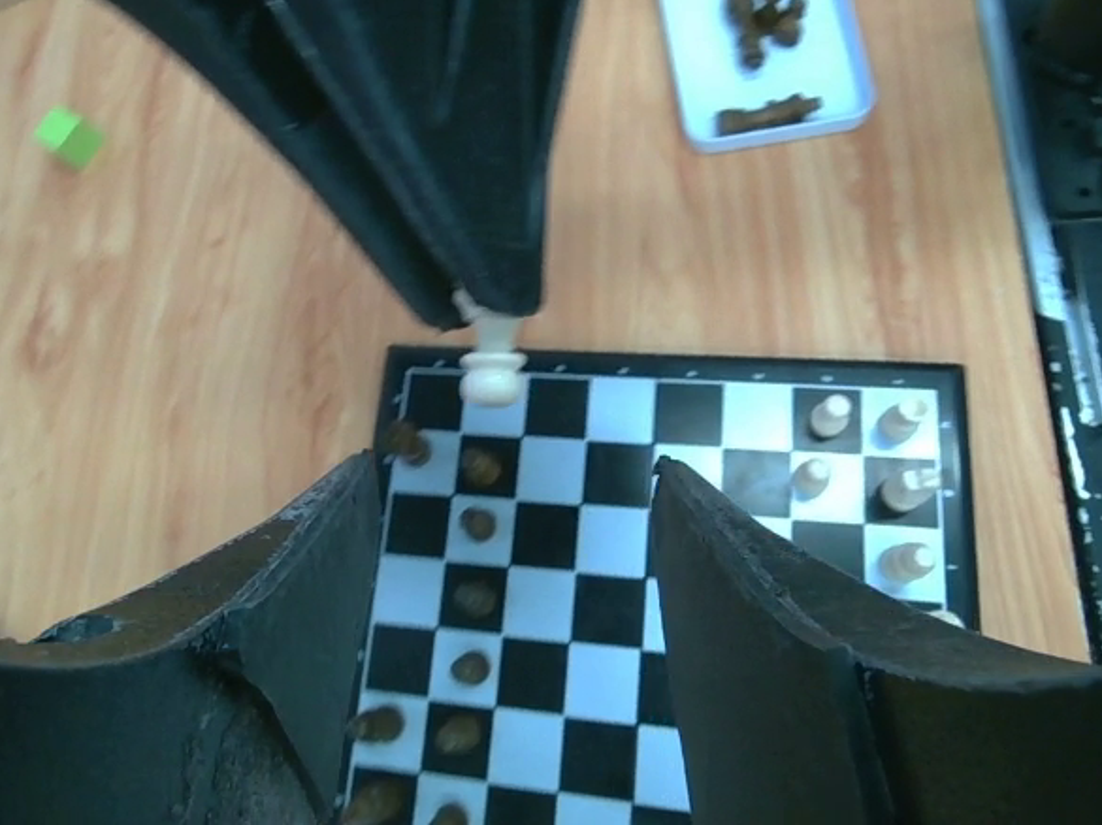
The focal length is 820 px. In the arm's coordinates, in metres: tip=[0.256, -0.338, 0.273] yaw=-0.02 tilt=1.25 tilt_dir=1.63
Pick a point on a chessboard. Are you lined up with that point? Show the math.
Chessboard: pixel (511, 731)
Spot straight below the gripper: (639, 598)
Error right in the image ≈ -0.058 m
Error up in the image ≈ -0.059 m
Image right, in the arm's axes = (cos(yaw), sin(yaw)) = (cos(-0.02), sin(-0.02)) = (1.000, -0.020)
Image up, in the arm's axes = (-sin(yaw), cos(yaw)) = (0.020, 1.000)
Move = error right × image right + error up × image up = -0.058 × (1.000, -0.020) + (-0.059) × (0.020, 1.000) = (-0.059, -0.058) m
New position = tip + move = (0.256, -0.338) + (-0.059, -0.058) = (0.197, -0.396) m
Distance to move = √((-0.059)² + (-0.058)²) = 0.083 m
Lined up (within 0.02 m)? 0.083 ≥ 0.02, so no
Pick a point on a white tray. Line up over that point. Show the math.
White tray: pixel (699, 25)
Spot straight below the gripper: (639, 598)
Error right in the image ≈ 0.048 m
Error up in the image ≈ 0.323 m
Image right, in the arm's axes = (cos(yaw), sin(yaw)) = (cos(-0.02), sin(-0.02)) = (1.000, -0.020)
Image up, in the arm's axes = (-sin(yaw), cos(yaw)) = (0.020, 1.000)
Move = error right × image right + error up × image up = 0.048 × (1.000, -0.020) + 0.323 × (0.020, 1.000) = (0.054, 0.322) m
New position = tip + move = (0.256, -0.338) + (0.054, 0.322) = (0.310, -0.016) m
Distance to move = √(0.054² + 0.322²) = 0.326 m
Already lined up (within 0.02 m)? 0.326 ≥ 0.02, so no
